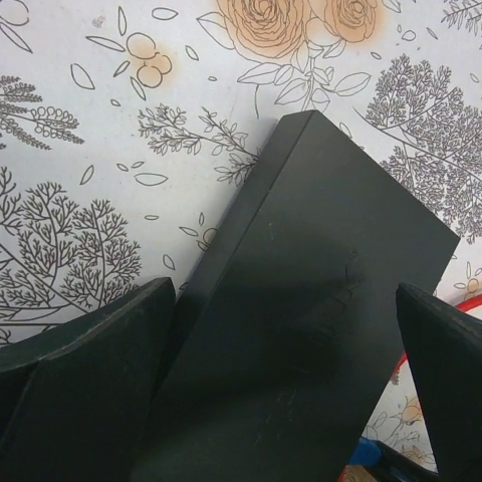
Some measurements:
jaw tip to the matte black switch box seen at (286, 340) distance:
2 cm.
